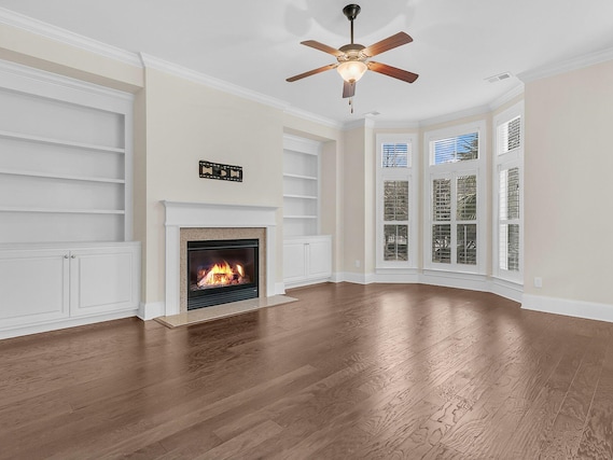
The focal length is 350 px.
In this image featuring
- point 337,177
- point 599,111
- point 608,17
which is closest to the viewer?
point 608,17

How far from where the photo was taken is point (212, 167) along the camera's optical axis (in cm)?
464

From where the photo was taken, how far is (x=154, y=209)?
4.12m

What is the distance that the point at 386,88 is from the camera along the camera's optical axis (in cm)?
493

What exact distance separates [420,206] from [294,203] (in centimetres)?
238

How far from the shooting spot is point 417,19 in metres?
3.26

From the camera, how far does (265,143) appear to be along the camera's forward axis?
5.29 meters

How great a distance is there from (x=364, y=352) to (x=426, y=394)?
79 centimetres

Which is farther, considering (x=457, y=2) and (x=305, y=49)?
(x=305, y=49)

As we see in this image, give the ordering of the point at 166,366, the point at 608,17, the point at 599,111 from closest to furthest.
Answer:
the point at 166,366, the point at 608,17, the point at 599,111

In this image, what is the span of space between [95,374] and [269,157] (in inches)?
144

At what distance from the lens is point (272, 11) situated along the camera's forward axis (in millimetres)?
3149

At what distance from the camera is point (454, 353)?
2920mm

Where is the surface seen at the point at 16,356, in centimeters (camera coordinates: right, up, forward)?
(-239, -104, 291)

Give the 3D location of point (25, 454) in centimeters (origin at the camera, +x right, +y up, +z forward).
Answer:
(-132, -105, 166)

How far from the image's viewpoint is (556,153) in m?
4.25

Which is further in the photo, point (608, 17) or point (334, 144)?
point (334, 144)

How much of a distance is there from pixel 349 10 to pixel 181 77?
7.55 feet

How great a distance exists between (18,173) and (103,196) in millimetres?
870

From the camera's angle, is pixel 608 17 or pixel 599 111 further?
pixel 599 111

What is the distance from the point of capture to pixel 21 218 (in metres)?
3.72

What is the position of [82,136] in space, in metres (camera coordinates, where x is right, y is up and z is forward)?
(-2.62, 1.10, 4.12)

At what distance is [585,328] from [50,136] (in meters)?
6.13
